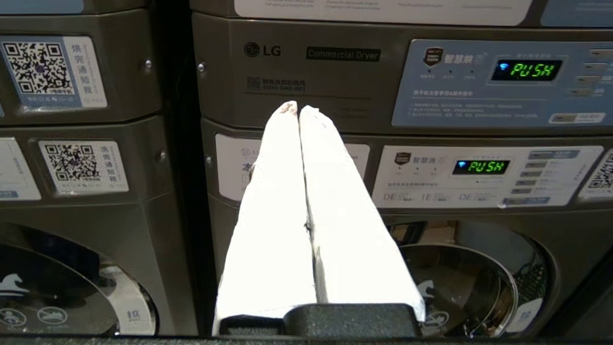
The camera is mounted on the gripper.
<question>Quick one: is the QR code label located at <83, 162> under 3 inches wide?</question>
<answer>no</answer>
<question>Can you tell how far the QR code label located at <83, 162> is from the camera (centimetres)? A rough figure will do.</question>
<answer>49</answer>
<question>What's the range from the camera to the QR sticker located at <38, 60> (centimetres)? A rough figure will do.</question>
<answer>41</answer>
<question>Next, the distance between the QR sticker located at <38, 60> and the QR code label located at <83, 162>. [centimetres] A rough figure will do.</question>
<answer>14</answer>
